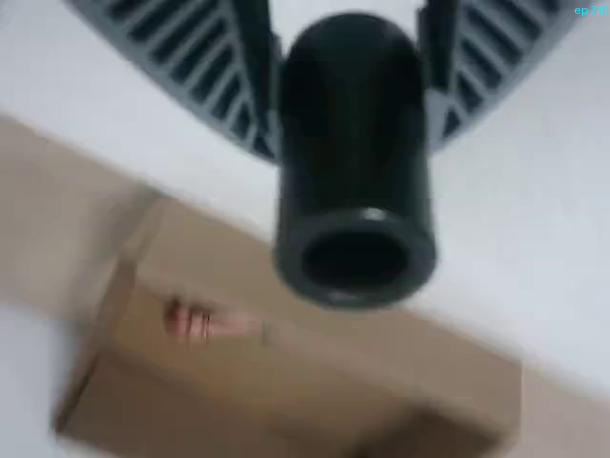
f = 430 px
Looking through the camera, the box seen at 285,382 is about 28.2 cm away.
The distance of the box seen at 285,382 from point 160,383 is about 8.1 cm.
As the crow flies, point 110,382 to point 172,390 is 4.2 cm.
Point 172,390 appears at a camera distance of 27.7 cm.
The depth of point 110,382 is 27.9 cm.
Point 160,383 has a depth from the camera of 28.0 cm.
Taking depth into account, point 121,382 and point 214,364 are 5.9 cm apart.
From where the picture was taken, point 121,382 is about 28.0 cm away.
